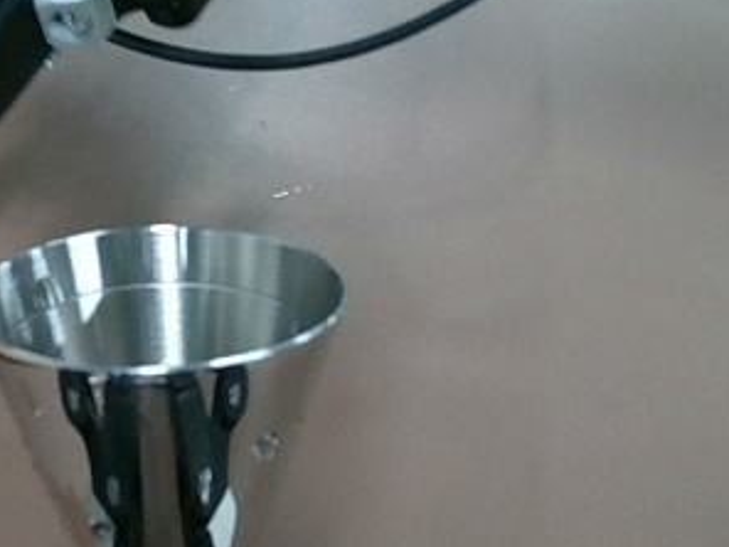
(1) From the camera's point of view, is point column 60, row 136 more than 20 in away?
Solution: no
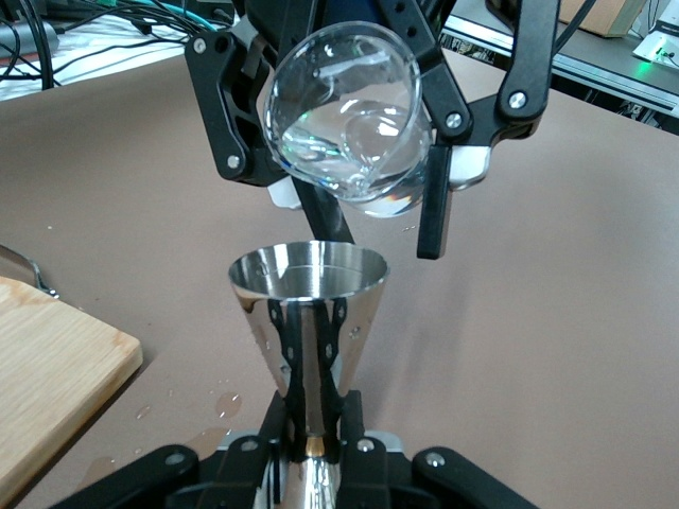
(2) From the camera's point of view, is point column 142, row 345 more than 6.5 in away?
Solution: yes
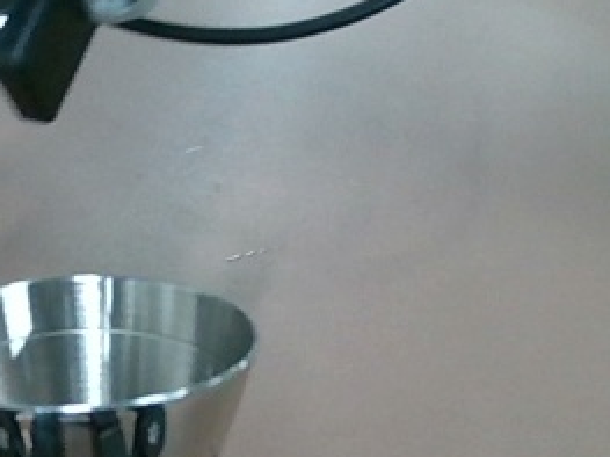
(3) From the camera's point of view, is point column 293, row 358 more than 25 in away?
Solution: no
